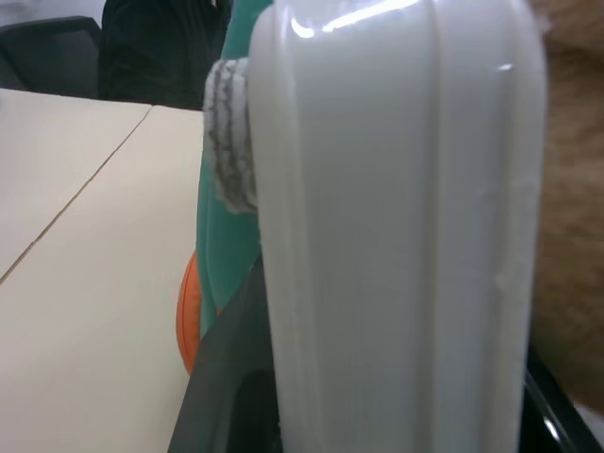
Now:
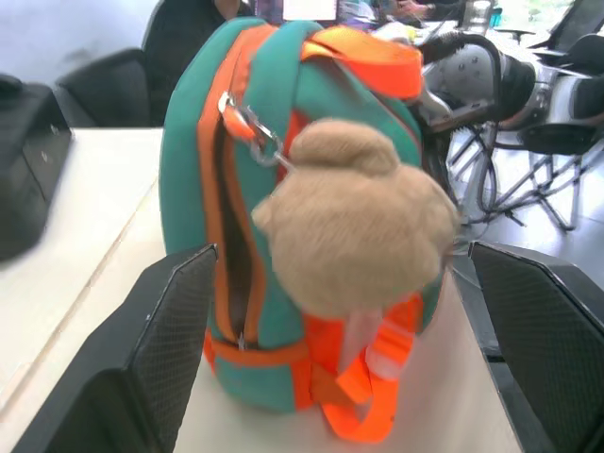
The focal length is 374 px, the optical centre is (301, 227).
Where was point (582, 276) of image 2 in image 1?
on the gripper
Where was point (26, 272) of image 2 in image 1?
out of view
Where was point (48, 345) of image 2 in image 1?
out of view
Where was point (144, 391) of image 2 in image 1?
on the gripper
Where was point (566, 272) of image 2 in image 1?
on the gripper
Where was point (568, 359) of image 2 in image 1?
on the gripper
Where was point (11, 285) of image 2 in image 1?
out of view
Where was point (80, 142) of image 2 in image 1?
[3, 104]
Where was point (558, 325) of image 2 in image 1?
on the gripper
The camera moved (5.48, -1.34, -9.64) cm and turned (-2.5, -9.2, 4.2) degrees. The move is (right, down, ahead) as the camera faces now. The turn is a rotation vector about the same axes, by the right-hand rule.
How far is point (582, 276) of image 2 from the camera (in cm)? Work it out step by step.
Same point in image 1: it moves with the camera, so can't triangulate
Depth ≈ 7.2 cm
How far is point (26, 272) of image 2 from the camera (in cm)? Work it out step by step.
Same point in image 1: out of view, so can't triangulate
Depth ≈ 38.3 cm
